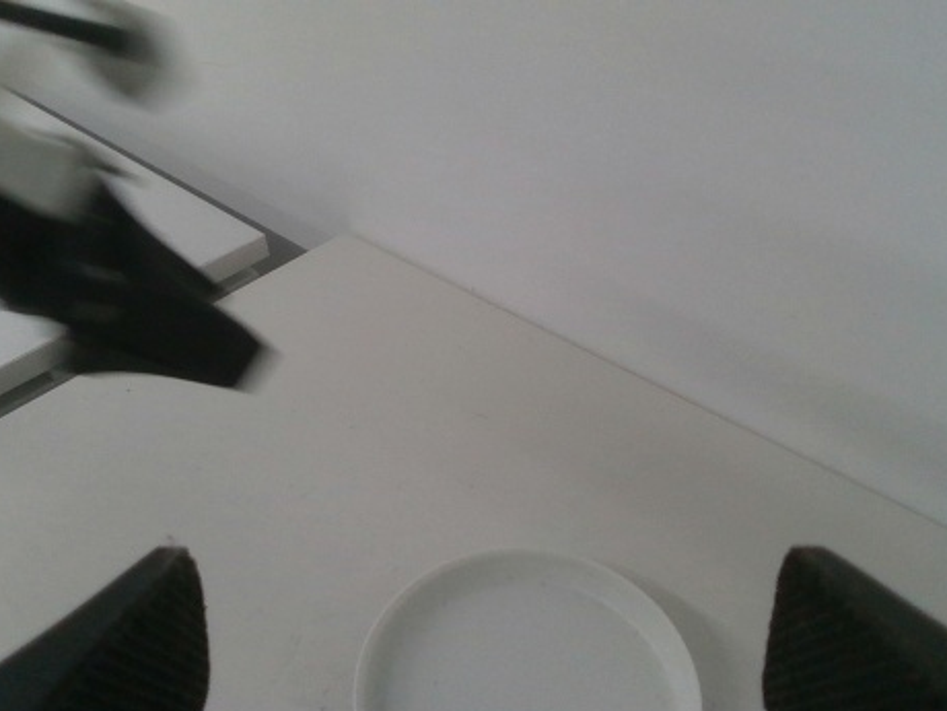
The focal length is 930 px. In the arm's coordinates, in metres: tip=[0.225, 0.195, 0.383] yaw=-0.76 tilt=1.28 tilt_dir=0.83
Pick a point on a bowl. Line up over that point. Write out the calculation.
Bowl: pixel (525, 658)
Spot straight below the gripper: below the image
Gap right in the image ≈ 0.030 m
Gap up in the image ≈ 0.255 m
Image right, in the arm's axes = (cos(yaw), sin(yaw)) = (cos(-0.76), sin(-0.76)) = (0.725, -0.689)
Image up, in the arm's axes = (-sin(yaw), cos(yaw)) = (0.689, 0.725)
Move = gap right · image right + gap up · image up = 0.030 · (0.725, -0.689) + 0.255 · (0.689, 0.725) = (0.197, 0.164) m
Goal = tip + move = (0.225, 0.195) + (0.197, 0.164) = (0.422, 0.359) m
Length of the move = √(0.197² + 0.164²) = 0.256 m
Lined up already (within 0.02 m)? 0.256 ≥ 0.02, so no
